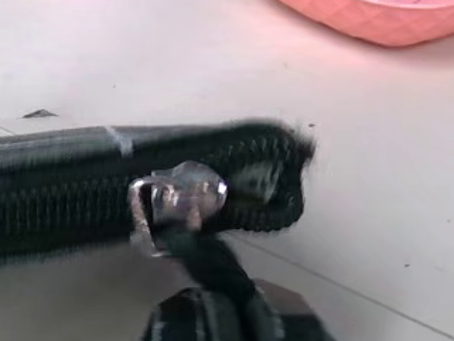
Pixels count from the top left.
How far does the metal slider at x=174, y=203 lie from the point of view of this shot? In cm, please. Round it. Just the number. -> 9
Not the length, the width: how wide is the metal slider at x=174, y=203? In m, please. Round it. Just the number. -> 0.01
